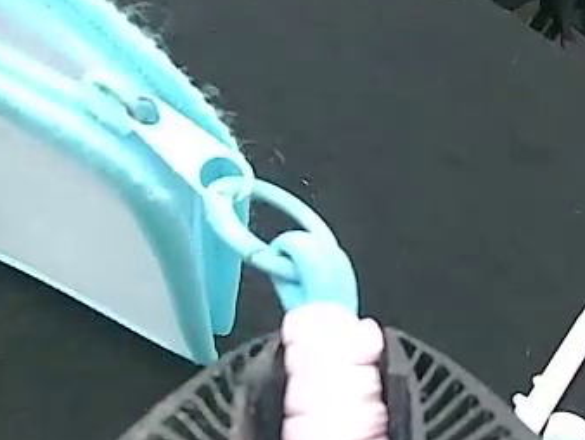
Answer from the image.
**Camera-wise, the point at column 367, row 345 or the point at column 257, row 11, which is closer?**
The point at column 367, row 345.

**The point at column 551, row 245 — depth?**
About 38.5cm.

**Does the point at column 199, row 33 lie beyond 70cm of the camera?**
No.

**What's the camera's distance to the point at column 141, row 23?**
About 40.2cm.

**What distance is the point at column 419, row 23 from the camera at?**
About 44.5cm.

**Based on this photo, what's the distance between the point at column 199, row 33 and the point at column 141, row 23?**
About 2.9cm.

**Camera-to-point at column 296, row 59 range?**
About 41.2cm.

